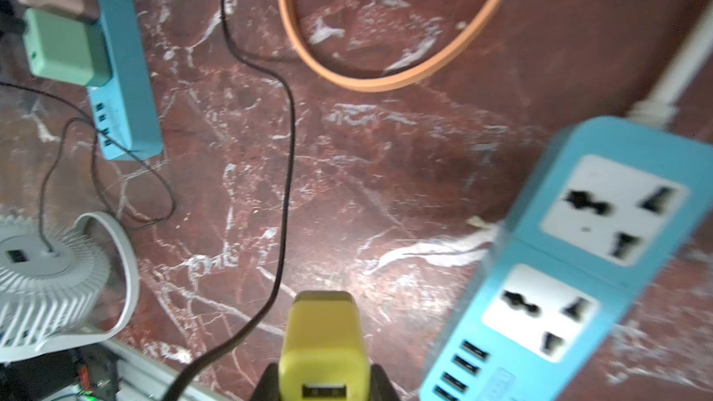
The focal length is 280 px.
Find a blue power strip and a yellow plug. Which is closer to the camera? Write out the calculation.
Blue power strip: pixel (621, 191), depth: about 11.3 cm
Yellow plug: pixel (325, 360), depth: about 7.9 cm
Depths: 7.9 < 11.3
Closer: yellow plug
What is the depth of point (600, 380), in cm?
14.8
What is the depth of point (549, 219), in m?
0.12
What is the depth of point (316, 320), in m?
0.10
